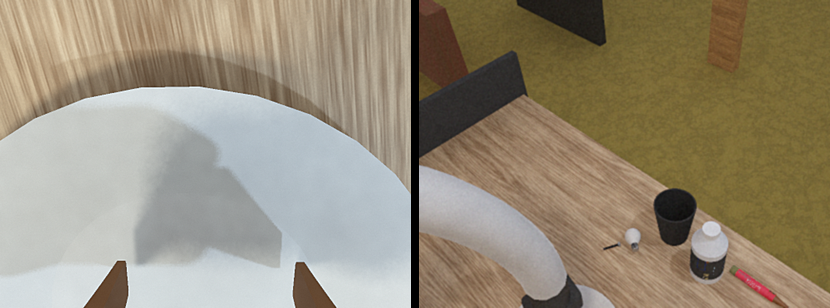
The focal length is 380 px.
> Tell me the distance between the camera and pixel 116,75.
A) 136 mm
B) 404 mm
C) 234 mm
A
> What distance is pixel 163,157 from the camera at?
A) 276 mm
B) 134 mm
B
> Less than 80 mm between the lens and pixel 300,265?
A) Yes
B) No
B
> Find the real distance, not the image one, between pixel 341,176 and pixel 116,75.
A) 146 mm
B) 86 mm
B
> Looking at this photo, what's the depth of pixel 289,208?
A) 44 mm
B) 97 mm
C) 144 mm
D) 66 mm
C
> Is pixel 80,219 or is pixel 341,176 the farther one from the camera?
A) pixel 341,176
B) pixel 80,219
B
